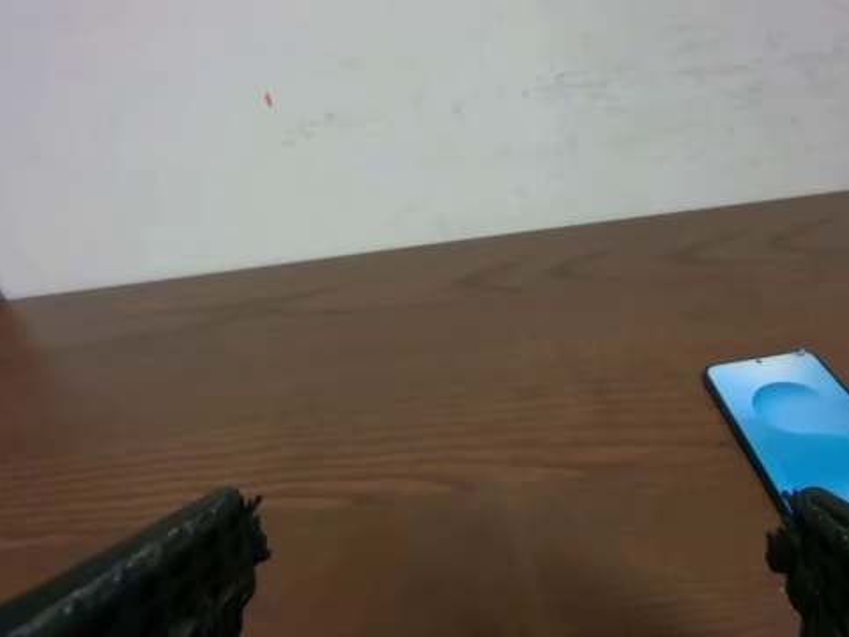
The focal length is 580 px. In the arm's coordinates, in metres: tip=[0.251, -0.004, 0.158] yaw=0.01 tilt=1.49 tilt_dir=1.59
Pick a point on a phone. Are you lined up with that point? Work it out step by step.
Phone: pixel (816, 443)
Where the gripper would land if lowered straight down: below the image
Error right in the image ≈ 0.150 m
Error up in the image ≈ 0.168 m
Image right, in the arm's axes = (cos(yaw), sin(yaw)) = (cos(0.01), sin(0.01)) = (1.000, 0.010)
Image up, in the arm's axes = (-sin(yaw), cos(yaw)) = (-0.010, 1.000)
Move = error right × image right + error up × image up = 0.150 × (1.000, 0.010) + 0.168 × (-0.010, 1.000) = (0.148, 0.170) m
Target = tip + move = (0.251, -0.004) + (0.148, 0.170) = (0.399, 0.166) m
Length of the move = √(0.148² + 0.170²) = 0.225 m
Lined up (within 0.02 m)? 0.225 ≥ 0.02, so no
